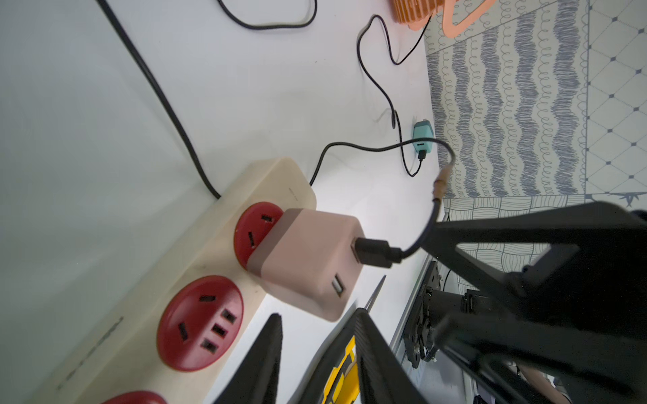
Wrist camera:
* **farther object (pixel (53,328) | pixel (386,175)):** pixel (386,175)
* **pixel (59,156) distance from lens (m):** 0.087
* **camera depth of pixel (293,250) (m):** 0.106
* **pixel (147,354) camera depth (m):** 0.084
